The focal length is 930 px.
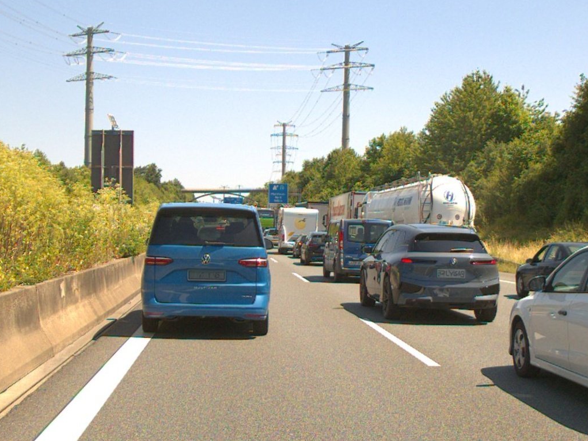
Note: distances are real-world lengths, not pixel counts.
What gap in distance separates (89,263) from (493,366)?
7559 mm

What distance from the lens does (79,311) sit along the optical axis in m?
14.0

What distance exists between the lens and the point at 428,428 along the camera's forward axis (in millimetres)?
7239

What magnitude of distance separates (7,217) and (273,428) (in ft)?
17.0

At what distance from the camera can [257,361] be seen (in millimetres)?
10807

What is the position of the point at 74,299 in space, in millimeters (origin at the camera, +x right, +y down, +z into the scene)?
(-3296, 1132, 13890)

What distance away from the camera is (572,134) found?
180 ft

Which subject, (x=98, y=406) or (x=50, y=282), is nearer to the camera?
(x=98, y=406)

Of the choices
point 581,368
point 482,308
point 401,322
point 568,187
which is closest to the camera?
point 581,368

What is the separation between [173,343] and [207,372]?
257 centimetres

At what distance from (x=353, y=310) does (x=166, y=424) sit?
11483 mm

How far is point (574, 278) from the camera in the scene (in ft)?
30.5

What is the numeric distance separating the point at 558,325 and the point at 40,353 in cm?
572

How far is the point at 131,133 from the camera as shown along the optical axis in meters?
27.6

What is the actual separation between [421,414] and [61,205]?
7.67 metres

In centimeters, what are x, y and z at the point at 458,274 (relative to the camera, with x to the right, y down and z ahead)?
(282, 90, 1608)

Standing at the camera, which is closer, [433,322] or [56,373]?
[56,373]

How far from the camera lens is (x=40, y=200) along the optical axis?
12.4 m

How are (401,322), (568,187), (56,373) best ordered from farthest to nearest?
(568,187), (401,322), (56,373)

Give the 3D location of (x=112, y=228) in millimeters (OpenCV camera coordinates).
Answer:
(-4028, 163, 20486)

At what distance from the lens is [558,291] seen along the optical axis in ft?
31.1

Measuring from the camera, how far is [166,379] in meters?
9.45

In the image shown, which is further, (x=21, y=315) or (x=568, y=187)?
(x=568, y=187)
